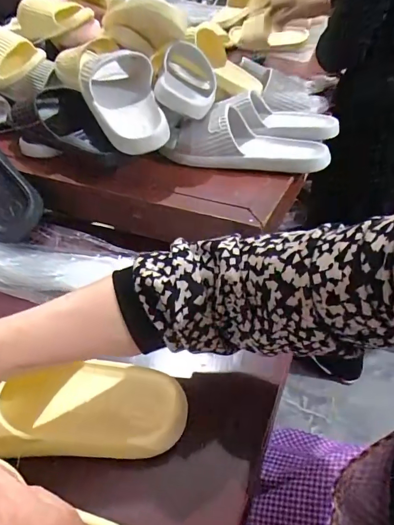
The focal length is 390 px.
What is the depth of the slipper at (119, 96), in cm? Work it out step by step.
Opposite edges: (108, 53), (137, 155)
Physical size across the view ≈ 16.3 cm
Size in pixels = √((137 − 108)² + (155 − 53)²) = 106 px
Depth = focal length × physical size / size in pixels = 390 × 16.3 / 106 = 60.0 cm
